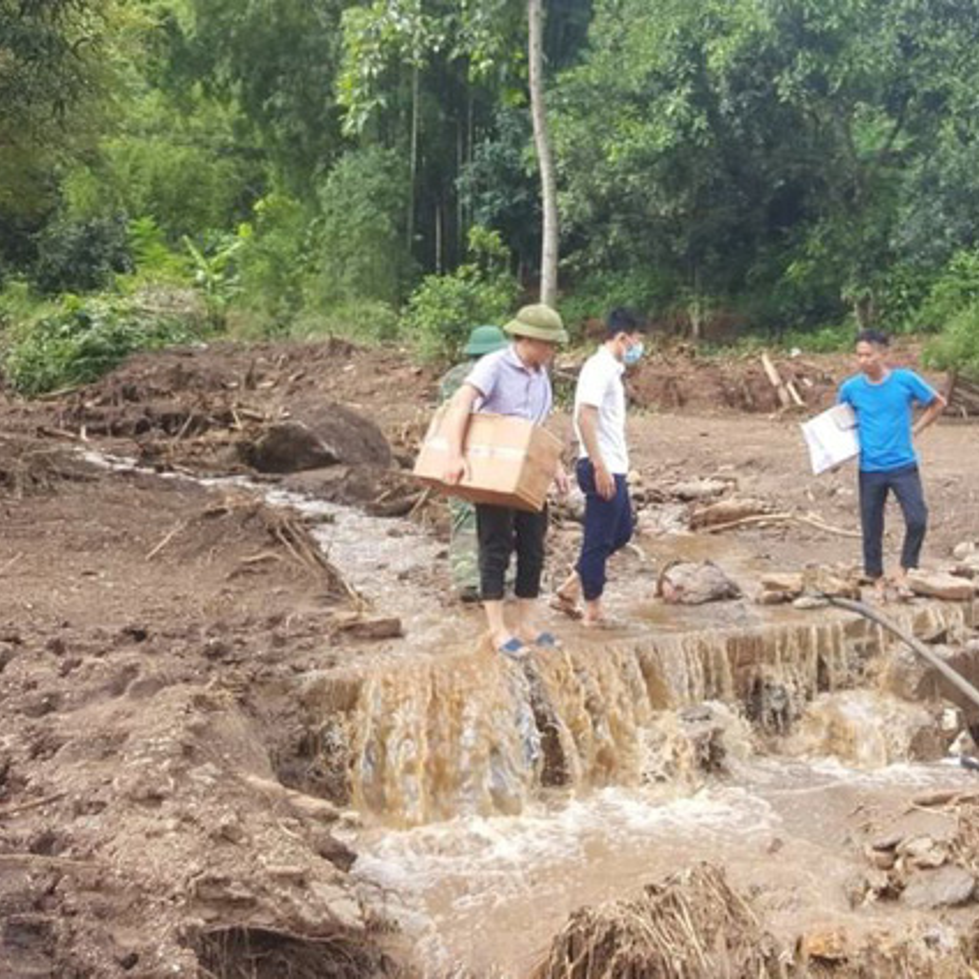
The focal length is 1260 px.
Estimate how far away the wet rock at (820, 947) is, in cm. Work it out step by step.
Edges: (798, 946), (848, 946)
Physical size ~ 18.5 cm
Size in the image = 848 - 798 = 50 px
Depth = focal length * physical size / size in the image = 1260 * 18.5 / 50 = 466.2 cm
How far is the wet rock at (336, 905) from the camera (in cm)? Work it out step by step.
Edges: (322, 882), (360, 929)
Physical size ~ 22.1 cm
Size in the image = sqrt((360 - 322)**2 + (929 - 882)**2) = 60 px
Depth = focal length * physical size / size in the image = 1260 * 22.1 / 60 = 464.1 cm
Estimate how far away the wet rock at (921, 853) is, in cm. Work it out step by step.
Edges: (900, 853), (950, 853)
Physical size ~ 21.4 cm
Size in the image = 950 - 900 = 50 px
Depth = focal length * physical size / size in the image = 1260 * 21.4 / 50 = 539.3 cm
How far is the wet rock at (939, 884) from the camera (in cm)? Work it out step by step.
Edges: (901, 896), (977, 882)
Physical size ~ 31.7 cm
Size in the image = sqrt((977 - 901)**2 + (896 - 882)**2) = 77 px
Depth = focal length * physical size / size in the image = 1260 * 31.7 / 77 = 518.7 cm
